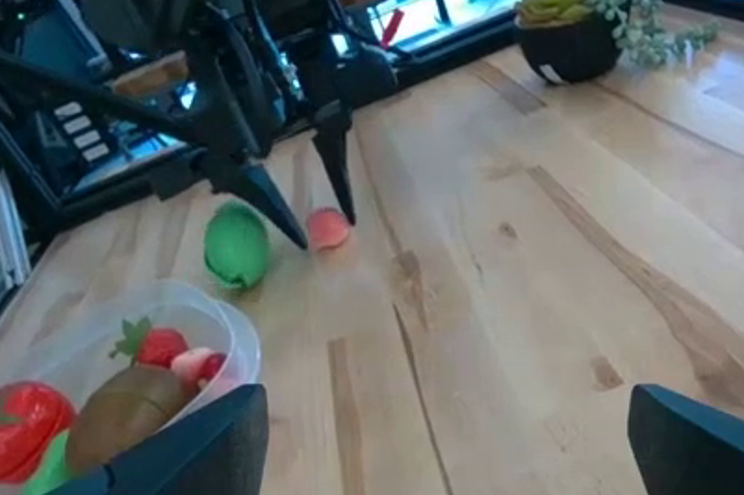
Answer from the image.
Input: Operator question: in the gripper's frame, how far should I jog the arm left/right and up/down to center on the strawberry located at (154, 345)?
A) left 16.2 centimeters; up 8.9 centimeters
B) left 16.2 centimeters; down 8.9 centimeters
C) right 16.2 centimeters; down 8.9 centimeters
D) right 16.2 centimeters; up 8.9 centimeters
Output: B
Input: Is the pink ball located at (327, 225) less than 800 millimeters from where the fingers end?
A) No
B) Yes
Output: B
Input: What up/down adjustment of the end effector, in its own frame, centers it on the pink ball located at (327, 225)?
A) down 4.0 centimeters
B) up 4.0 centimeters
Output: A
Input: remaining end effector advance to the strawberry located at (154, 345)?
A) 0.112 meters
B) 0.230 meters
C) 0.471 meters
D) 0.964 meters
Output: B
